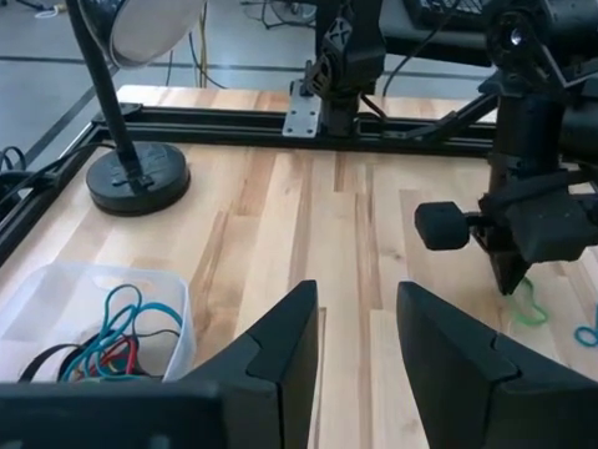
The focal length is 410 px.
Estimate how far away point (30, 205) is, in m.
0.489
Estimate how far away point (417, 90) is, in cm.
238.3
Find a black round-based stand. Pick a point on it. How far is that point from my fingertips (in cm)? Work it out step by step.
Where the fingertips would meet: at (359, 298), depth ~ 11.0 cm
Black round-based stand: at (135, 195), depth ~ 48.9 cm
Forward = object depth - fingertip depth = 48.9 - 11.0 = 37.9 cm
Right of the fingertips ~ -23.8 cm
Down from the fingertips ~ -5.9 cm
Straight-line distance = sqrt(forward**2 + right**2 + down**2) = sqrt(37.9**2 + (-23.8)**2 + (-5.9)**2) = 45.1 cm
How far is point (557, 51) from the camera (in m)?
0.301
